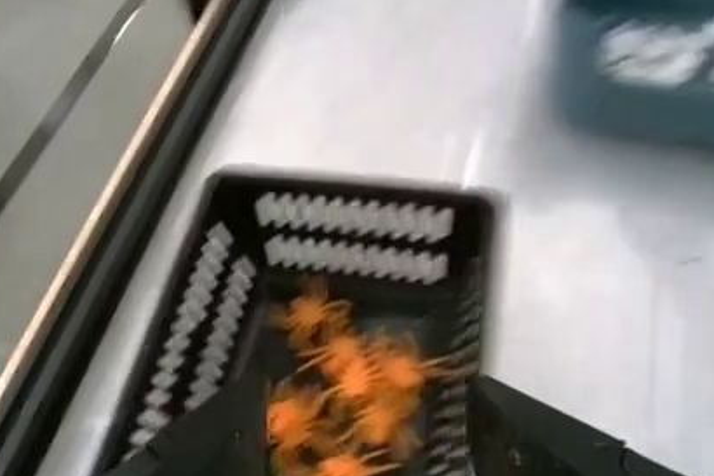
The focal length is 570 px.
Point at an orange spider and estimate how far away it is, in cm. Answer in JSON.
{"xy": [314, 319], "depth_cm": 23.1}
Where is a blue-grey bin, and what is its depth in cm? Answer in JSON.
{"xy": [700, 115], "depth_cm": 23.4}
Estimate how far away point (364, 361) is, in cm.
22.0
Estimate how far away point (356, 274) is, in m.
0.236
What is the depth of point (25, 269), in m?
1.353
